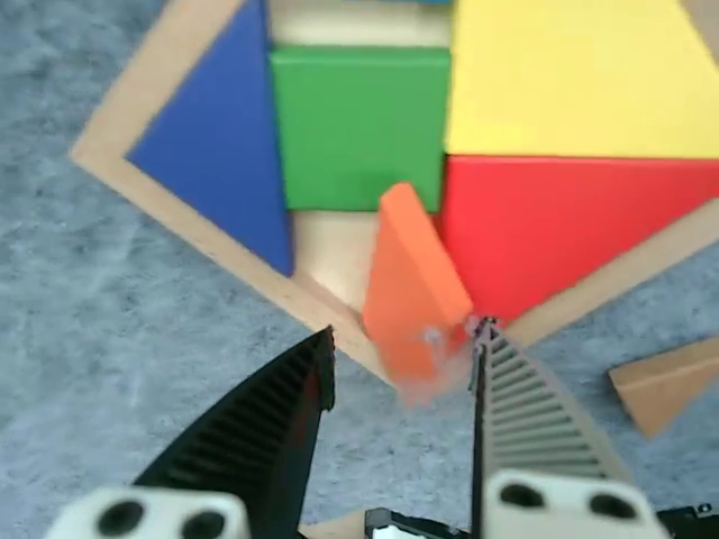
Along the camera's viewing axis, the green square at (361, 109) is 10.5 cm out.
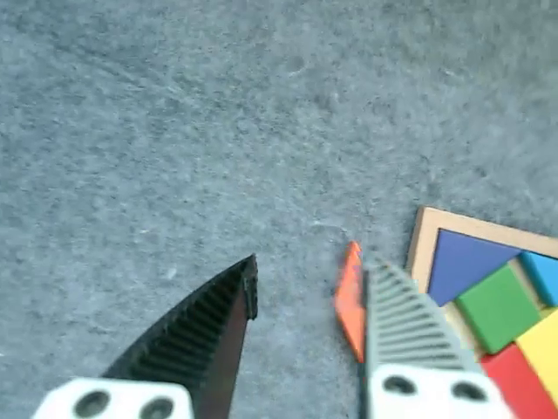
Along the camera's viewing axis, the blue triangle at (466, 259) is 20.9 cm out.
